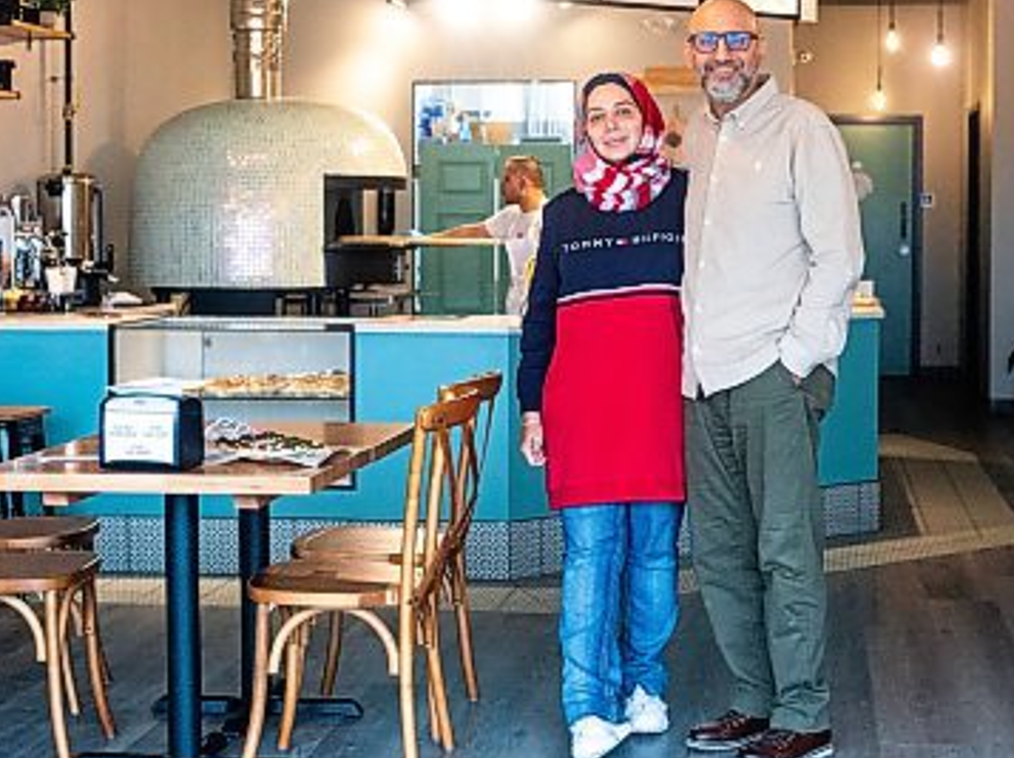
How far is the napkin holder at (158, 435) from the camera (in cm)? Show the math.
Endpoints: (99, 430), (205, 430)
Actual span ~ 22.8 cm
Span in pixels = 205 - 99 = 106 px
Focal length ~ 1820 px
Distance from the camera = focal length * actual span / span in pixels = 1820 * 22.8 / 106 = 391.5 cm
